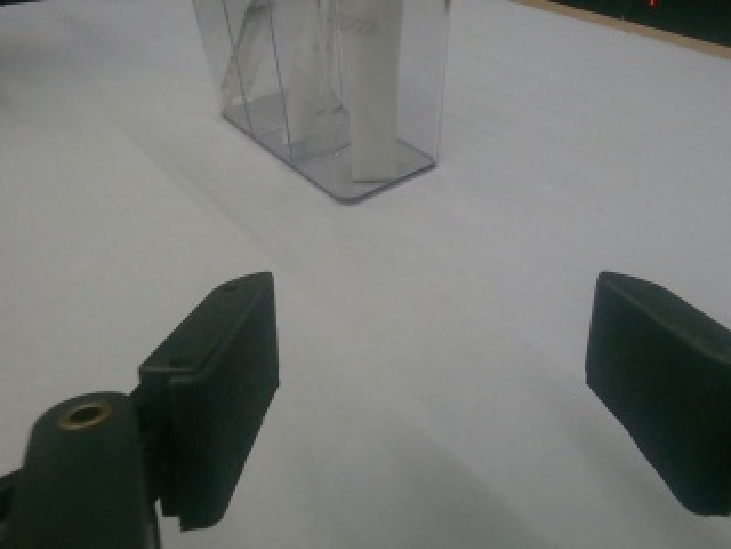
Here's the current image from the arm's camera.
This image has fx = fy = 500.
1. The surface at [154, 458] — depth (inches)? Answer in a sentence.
The z-distance from the camera to the surface at [154, 458] is 2.6 in.
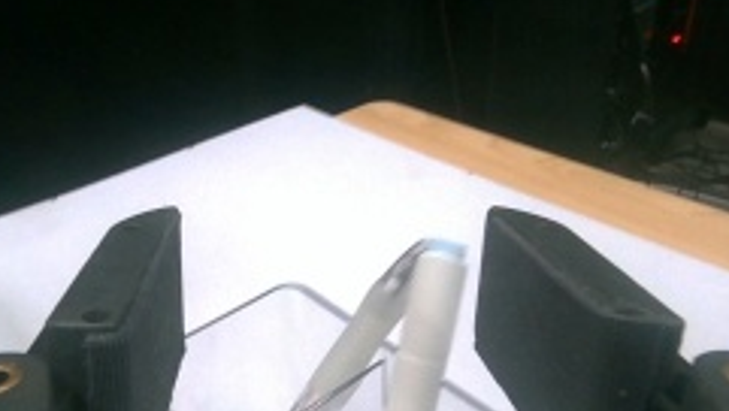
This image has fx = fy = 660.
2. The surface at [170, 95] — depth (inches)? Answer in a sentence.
The z-distance from the camera to the surface at [170, 95] is 42.7 in.
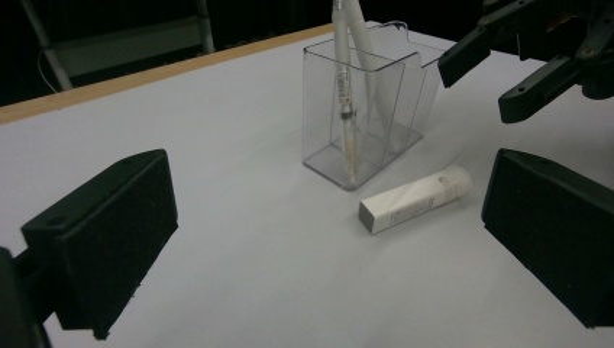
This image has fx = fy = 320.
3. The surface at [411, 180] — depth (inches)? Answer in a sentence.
The z-distance from the camera to the surface at [411, 180] is 10.8 in.
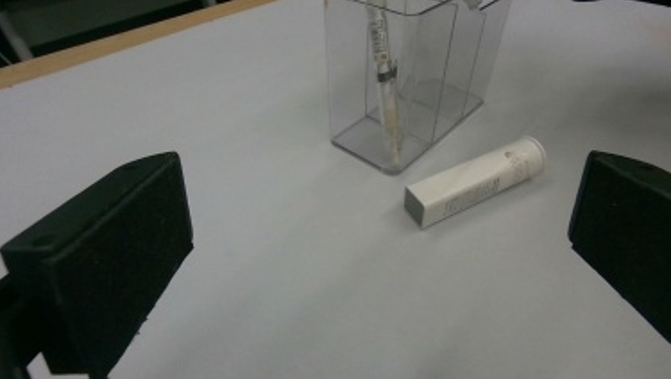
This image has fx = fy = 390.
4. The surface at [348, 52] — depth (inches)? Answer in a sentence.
The z-distance from the camera to the surface at [348, 52] is 8.5 in.
